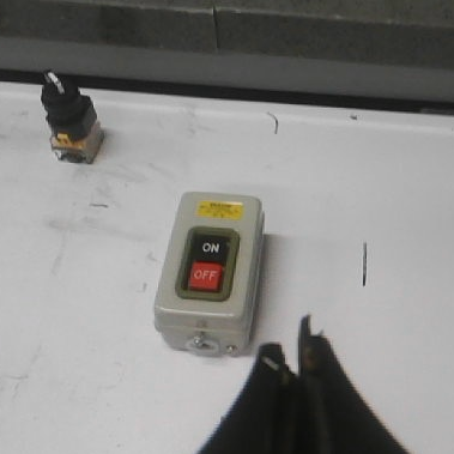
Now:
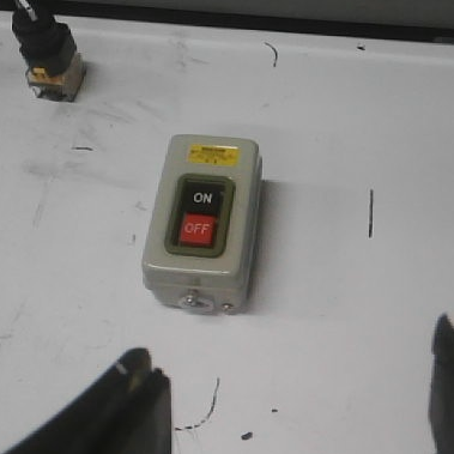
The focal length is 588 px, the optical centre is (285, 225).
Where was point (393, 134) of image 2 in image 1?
[384, 194]
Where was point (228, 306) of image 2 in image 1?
[232, 347]
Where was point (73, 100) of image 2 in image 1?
[91, 162]
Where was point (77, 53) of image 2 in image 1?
[97, 121]
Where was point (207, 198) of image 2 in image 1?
[215, 248]
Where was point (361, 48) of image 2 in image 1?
[354, 118]
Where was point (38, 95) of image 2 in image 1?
[60, 158]
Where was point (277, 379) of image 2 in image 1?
hidden
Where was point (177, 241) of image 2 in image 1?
[187, 286]
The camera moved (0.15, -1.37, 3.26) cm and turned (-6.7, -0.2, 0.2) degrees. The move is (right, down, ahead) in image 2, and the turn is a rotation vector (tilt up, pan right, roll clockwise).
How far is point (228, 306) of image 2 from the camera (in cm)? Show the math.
Same point in image 1: (232, 347)
Lens distortion: small
With the camera's turn undone = (232, 347) rotated by (6.7, 0.2, -0.2) degrees = (235, 277)
Shift in y = 277 - 306 = -29 px
Pixels from centre = 277 - 225 = 52 px
Depth = (focal length · move down - pixels from centre · move ahead) / shift = (588 · (-1.37) - 52 · 3.26) / (-29) = (-805.56 - 169.52) / (-29) = -975.08 / (-29) = 33.6 cm
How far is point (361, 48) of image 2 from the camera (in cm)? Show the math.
Same point in image 1: (354, 118)
Lens distortion: small
With the camera's turn undone = (354, 118) rotated by (6.7, 0.2, -0.2) degrees = (358, 45)
Shift in x = 358 - 361 = -3 px, too small to triangulate
Depth ≈ 47.1 cm
